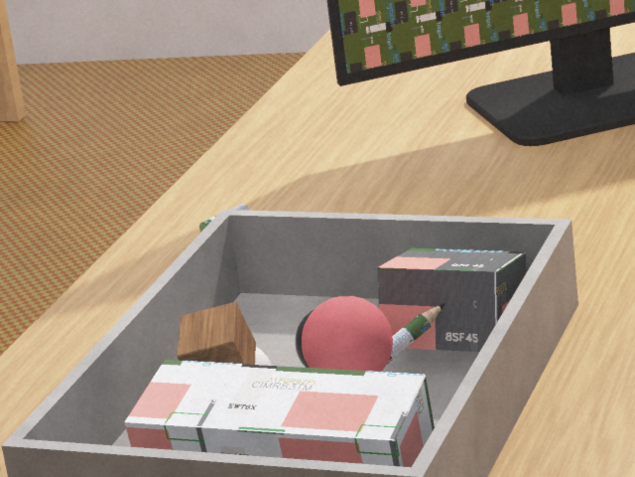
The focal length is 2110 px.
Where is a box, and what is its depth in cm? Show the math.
Position in the image: (284, 412)
Opposite edges: (136, 404), (433, 421)
Apparent span = √((433 - 136)² + (421 - 404)²) = 297 px
Real span ≈ 20.6 cm
Depth = focal length · real span / apparent span = 2110 · 20.6 / 297 = 146.4 cm
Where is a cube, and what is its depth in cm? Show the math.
Position in the image: (216, 336)
Opposite edges: (179, 329), (251, 333)
Apparent span = √((251 - 179)² + (333 - 329)²) = 72 px
Real span ≈ 5.4 cm
Depth = focal length · real span / apparent span = 2110 · 5.4 / 72 = 158.2 cm
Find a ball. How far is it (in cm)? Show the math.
Position in the image: (347, 336)
Opposite edges: (303, 330), (391, 335)
Apparent span = √((391 - 303)² + (335 - 330)²) = 88 px
Real span ≈ 6.4 cm
Depth = focal length · real span / apparent span = 2110 · 6.4 / 88 = 153.5 cm
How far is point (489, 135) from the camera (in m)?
2.058
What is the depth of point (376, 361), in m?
1.516
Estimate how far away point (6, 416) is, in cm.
163.2
